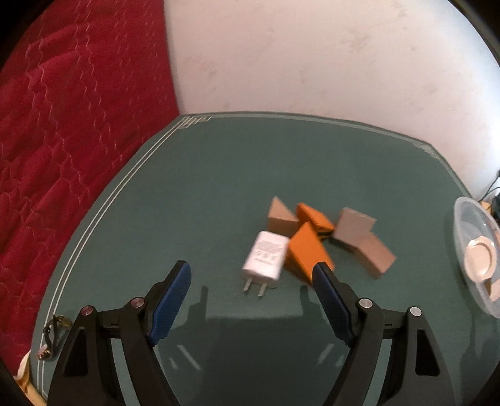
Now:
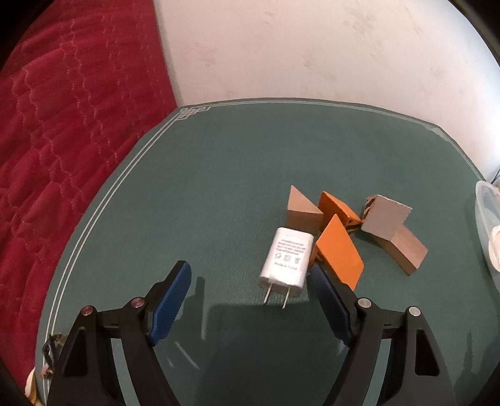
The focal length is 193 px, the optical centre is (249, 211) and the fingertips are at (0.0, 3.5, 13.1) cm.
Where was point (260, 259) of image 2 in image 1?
[243, 256]
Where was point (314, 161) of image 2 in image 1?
[299, 174]
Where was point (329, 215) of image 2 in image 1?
[302, 223]
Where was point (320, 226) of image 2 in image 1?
[295, 232]
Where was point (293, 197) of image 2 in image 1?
[275, 206]
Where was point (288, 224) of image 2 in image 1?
[268, 228]
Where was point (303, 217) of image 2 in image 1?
[282, 223]
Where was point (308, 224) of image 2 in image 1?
[286, 229]
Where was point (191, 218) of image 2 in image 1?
[186, 222]
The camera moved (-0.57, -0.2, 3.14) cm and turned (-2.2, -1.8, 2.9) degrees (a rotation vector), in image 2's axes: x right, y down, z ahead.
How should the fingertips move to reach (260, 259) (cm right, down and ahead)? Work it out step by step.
Same point in image 1: (243, 256)
Lens distortion: small
Corrected for the turn = (243, 256) rotated by (2.2, 1.8, -2.9) degrees = (251, 248)
Disparity in y = 248 - 259 = -11 px
Pixels from centre = 248 - 211 = 37 px
Depth = (focal length * move down - pixels from centre * move ahead) / disparity = (193 * (-0.2) - 37 * 3.14) / (-11) = (-38.6 - 116.18) / (-11) = -154.78 / (-11) = 14.1 cm
Right of the camera = (x - centre x) * depth / focal length = (260 - 249) * 14.1 / 193 = 0.8 cm
Down from the camera = (y - centre y) * depth / focal length = (259 - 211) * 14.1 / 193 = 3.5 cm
Offset = (right, down, depth) - fingertips = (0.8, 3.5, 14.1) - (0.0, 3.5, 13.1) = (0.8, 0.0, 1.0) cm
Is that point where the fingertips would close? maybe
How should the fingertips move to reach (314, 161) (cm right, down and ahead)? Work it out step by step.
Same point in image 1: (299, 174)
Lens distortion: too large to triangulate
Depth by eye: about 22.5 cm
Right of the camera: about 8.0 cm
Down from the camera: about -6.2 cm
Offset = (right, down, depth) - fingertips = (8.0, -6.2, 22.5) - (0.0, 3.5, 13.1) = (8.0, -9.7, 9.4) cm
Is that point where the fingertips would close? no
